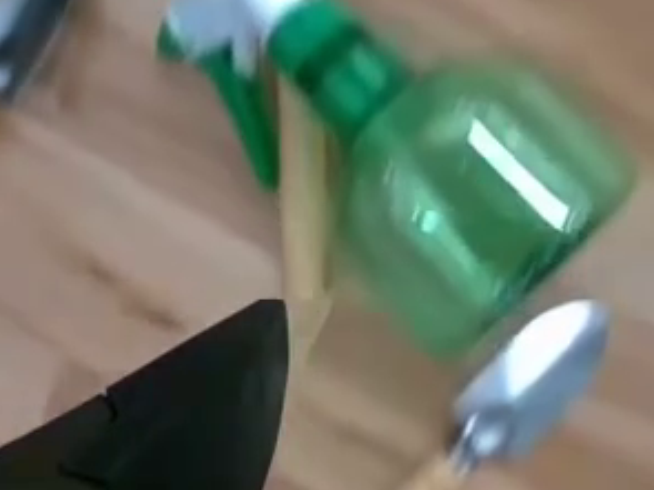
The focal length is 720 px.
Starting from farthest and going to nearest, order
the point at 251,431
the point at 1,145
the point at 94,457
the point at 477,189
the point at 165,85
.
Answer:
the point at 1,145, the point at 165,85, the point at 477,189, the point at 251,431, the point at 94,457

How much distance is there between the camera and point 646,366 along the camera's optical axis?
0.253 m

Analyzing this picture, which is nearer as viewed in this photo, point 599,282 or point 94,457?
point 94,457

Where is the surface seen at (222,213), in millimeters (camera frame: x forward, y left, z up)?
(307, 42, 13)

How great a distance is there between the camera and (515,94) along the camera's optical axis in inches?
7.76

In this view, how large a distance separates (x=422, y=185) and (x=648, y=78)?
96 millimetres

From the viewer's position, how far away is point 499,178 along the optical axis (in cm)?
18.9

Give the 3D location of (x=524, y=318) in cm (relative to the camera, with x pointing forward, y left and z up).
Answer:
(26.7, -7.5, -2.8)

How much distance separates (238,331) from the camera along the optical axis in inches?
3.73

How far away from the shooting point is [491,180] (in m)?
0.191

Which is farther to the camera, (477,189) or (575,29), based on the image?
(575,29)

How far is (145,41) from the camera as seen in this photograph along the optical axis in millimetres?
303

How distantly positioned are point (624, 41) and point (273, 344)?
0.190 m

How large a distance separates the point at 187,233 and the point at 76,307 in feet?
0.231

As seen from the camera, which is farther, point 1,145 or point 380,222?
point 1,145

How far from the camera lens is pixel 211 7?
0.843 ft

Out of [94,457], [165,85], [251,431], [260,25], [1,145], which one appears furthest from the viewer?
[1,145]

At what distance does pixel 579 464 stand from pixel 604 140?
0.125m

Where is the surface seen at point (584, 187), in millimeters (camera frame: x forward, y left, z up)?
(181, -68, 15)

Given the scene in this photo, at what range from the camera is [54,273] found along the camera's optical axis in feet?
1.140

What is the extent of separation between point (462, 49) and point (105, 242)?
179 millimetres

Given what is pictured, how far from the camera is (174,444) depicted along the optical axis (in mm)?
72

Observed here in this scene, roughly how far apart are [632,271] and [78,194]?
0.236m
